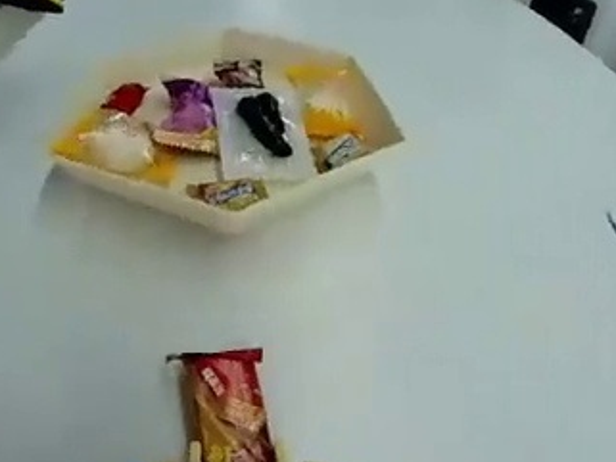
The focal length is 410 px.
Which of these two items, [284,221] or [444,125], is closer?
[284,221]

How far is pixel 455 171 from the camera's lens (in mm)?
270

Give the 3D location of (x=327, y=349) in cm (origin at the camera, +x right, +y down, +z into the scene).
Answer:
(0.9, 5.0, 16.7)

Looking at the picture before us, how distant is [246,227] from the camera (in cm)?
19.1

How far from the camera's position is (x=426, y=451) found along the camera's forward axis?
0.142m

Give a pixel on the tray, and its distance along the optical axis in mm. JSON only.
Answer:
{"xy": [225, 119], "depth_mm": 236}

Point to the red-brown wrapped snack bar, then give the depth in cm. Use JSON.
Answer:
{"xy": [231, 453], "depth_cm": 11.9}

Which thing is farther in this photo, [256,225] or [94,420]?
[256,225]

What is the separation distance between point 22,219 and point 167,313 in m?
0.114

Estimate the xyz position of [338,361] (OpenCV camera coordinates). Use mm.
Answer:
(14, 54, 164)

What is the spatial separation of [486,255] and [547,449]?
11.2 cm

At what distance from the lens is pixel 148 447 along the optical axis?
12.6cm

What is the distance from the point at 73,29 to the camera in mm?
396

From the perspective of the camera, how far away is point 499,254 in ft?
0.734

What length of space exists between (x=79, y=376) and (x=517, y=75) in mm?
558

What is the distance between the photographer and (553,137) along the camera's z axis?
0.354 meters

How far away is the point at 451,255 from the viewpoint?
215 millimetres

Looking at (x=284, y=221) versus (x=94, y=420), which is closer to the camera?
(x=94, y=420)

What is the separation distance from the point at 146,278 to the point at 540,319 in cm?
20.8
